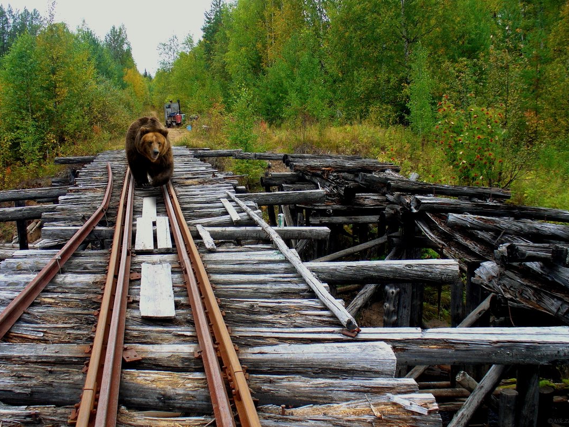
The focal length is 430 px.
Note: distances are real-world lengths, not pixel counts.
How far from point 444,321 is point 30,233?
47.6 ft

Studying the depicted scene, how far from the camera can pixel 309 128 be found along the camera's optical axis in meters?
17.3

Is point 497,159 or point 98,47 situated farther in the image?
point 98,47

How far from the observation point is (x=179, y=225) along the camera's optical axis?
585cm

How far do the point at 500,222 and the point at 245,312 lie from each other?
283cm

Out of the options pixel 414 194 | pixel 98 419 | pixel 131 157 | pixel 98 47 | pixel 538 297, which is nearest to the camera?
pixel 98 419

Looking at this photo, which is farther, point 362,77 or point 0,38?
point 0,38

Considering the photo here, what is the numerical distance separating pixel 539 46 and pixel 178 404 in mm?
20966

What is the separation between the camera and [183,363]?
2.69 m

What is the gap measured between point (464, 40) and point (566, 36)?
197 inches

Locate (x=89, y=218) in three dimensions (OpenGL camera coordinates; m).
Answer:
(-2.80, -0.08, -6.05)

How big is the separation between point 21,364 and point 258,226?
3344mm

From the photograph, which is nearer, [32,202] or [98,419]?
[98,419]

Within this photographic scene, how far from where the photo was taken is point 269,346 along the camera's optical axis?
110 inches

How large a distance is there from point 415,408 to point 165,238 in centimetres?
385

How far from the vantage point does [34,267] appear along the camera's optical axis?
4235 millimetres

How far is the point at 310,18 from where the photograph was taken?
26487 mm

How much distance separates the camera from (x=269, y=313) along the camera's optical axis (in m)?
3.34

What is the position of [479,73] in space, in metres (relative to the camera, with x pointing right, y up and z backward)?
(8.41, 6.03, -18.67)

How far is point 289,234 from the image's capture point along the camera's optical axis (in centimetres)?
536

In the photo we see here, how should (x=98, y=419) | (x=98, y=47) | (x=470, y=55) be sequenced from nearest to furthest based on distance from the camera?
(x=98, y=419), (x=470, y=55), (x=98, y=47)

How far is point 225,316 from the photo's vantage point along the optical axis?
3265mm

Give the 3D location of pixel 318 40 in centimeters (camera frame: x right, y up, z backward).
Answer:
(186, 953, -2363)
